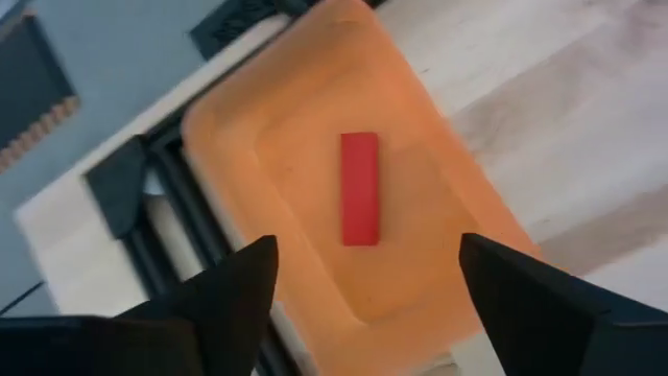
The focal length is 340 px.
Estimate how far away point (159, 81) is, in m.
1.140
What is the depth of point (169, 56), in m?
1.131
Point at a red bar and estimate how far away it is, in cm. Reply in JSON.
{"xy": [361, 188], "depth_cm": 22.9}
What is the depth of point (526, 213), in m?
0.219
